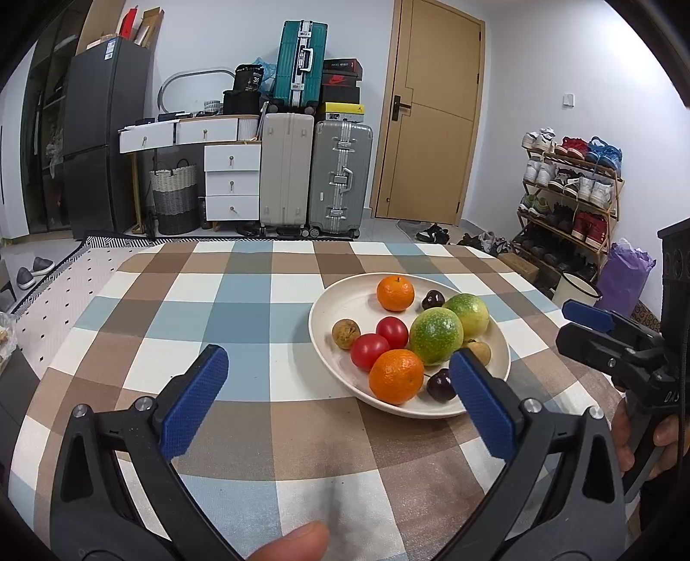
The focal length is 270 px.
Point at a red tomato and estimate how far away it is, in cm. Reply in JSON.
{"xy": [370, 345], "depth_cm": 22.8}
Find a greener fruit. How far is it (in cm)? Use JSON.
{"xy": [437, 328], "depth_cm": 23.0}
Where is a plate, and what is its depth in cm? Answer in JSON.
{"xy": [350, 298], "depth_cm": 33.3}
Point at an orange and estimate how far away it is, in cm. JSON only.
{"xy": [396, 376], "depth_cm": 19.0}
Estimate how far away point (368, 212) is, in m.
2.486
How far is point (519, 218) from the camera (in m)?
1.667
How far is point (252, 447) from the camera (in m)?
0.159
